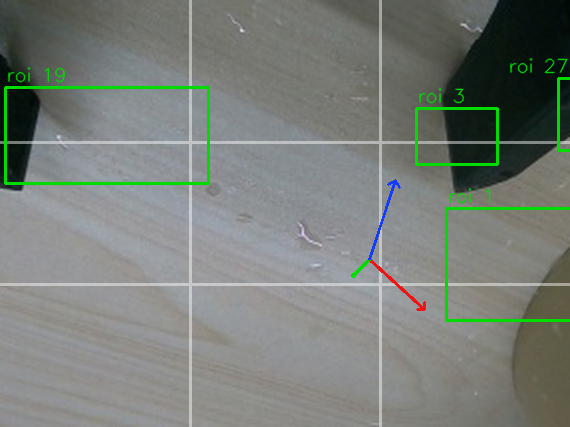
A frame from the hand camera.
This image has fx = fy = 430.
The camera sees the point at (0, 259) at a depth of 12 centimetres.
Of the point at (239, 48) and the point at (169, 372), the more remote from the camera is the point at (169, 372).
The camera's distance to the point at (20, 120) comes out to 8 centimetres.
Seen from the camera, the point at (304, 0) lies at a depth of 9 centimetres.
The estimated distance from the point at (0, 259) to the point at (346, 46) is 11 centimetres.
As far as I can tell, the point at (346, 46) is 9 centimetres from the camera.
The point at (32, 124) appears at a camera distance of 9 centimetres.
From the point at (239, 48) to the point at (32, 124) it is 5 centimetres.
